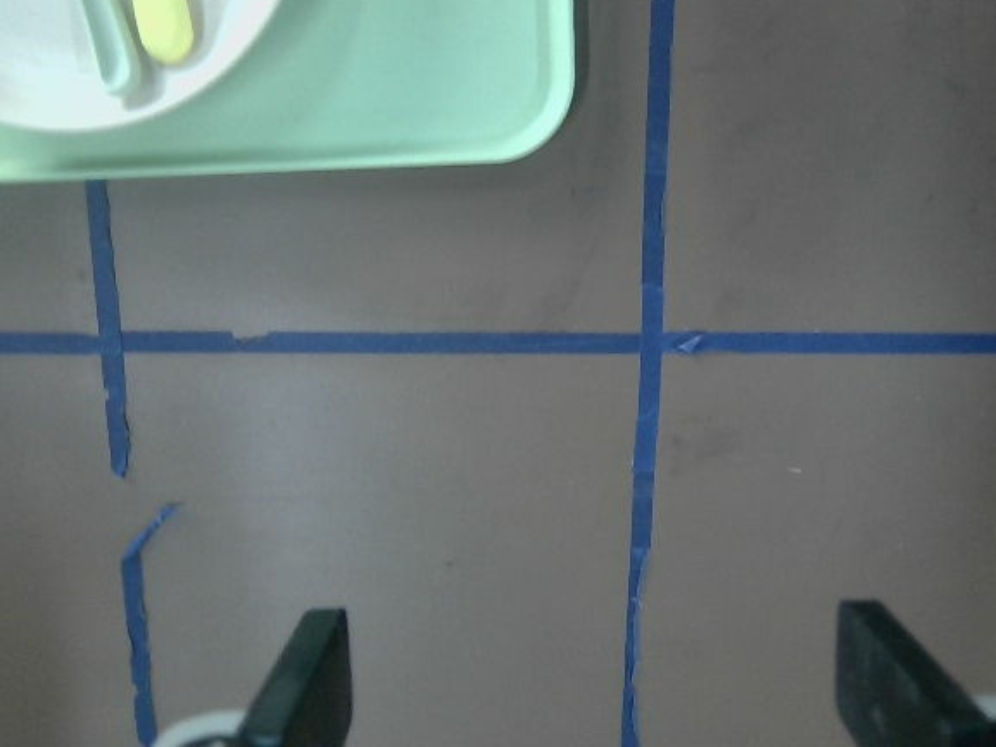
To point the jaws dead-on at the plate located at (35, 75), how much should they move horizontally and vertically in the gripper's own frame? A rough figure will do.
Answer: Go 0.22 meters left and 0.15 meters up.
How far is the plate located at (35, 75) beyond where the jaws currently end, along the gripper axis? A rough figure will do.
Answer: Close to 0.18 meters.
